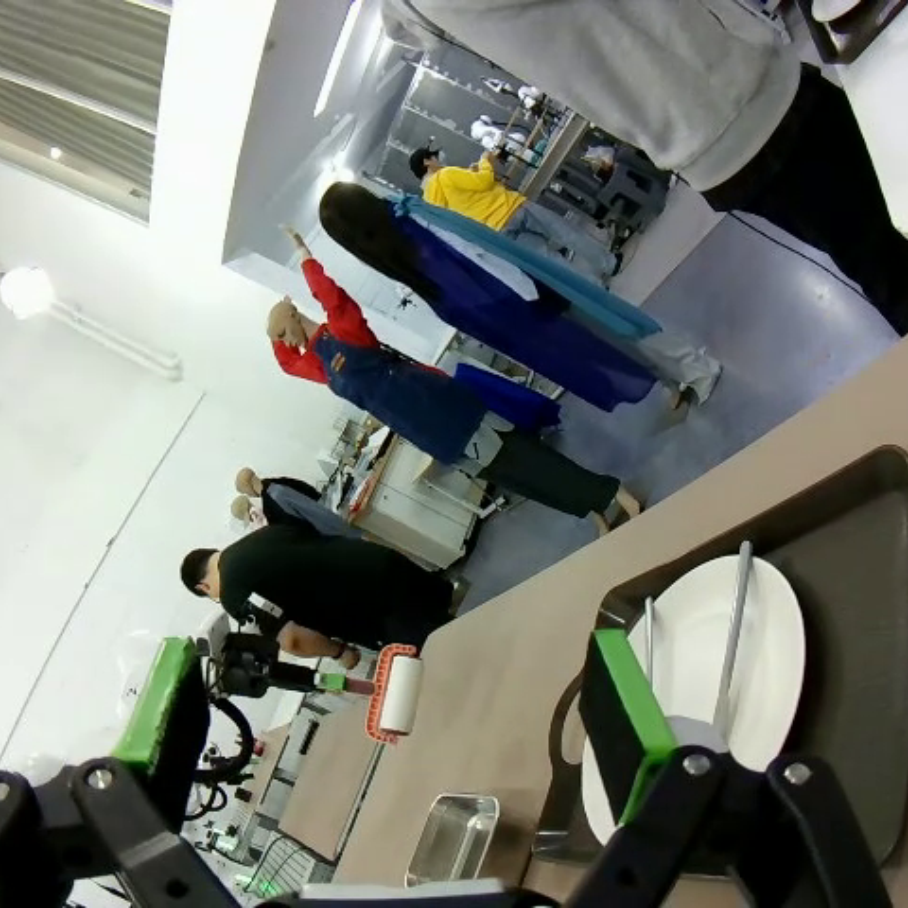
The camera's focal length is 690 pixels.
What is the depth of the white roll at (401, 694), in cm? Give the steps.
Real span ≈ 10.1 cm
Edge pixels: (394, 731), (409, 656)
Span in pixels = √((409 − 394)² + (731 − 656)²) = 76 px
Depth = focal length × real span / span in pixels = 690 × 10.1 / 76 = 91.7 cm
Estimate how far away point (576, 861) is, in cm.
50.6
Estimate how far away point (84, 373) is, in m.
4.974
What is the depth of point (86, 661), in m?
4.217
